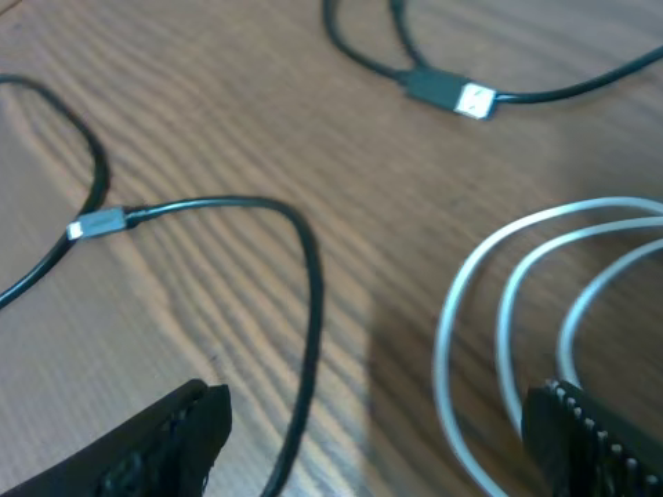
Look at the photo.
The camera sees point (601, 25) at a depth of 195 mm.
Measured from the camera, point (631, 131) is 171 mm away.
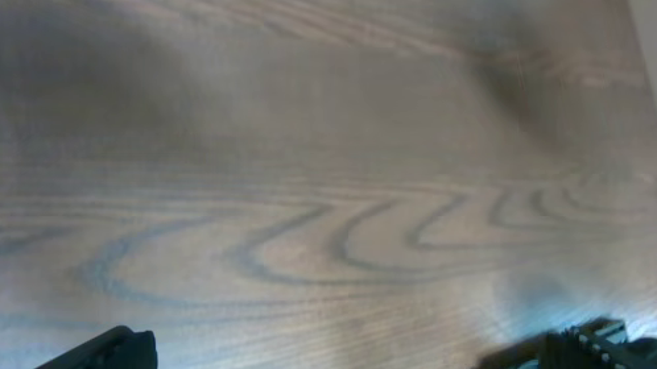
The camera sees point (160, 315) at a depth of 332 mm.
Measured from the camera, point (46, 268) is 305 mm away.
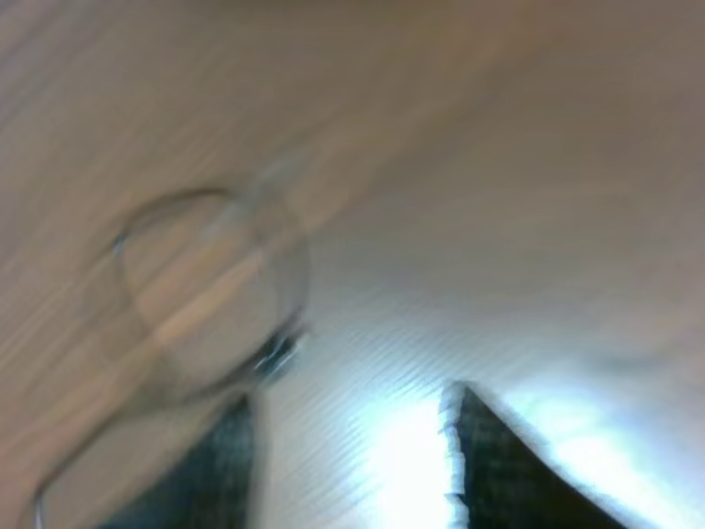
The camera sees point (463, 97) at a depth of 296 mm.
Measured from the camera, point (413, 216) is 309 mm away.
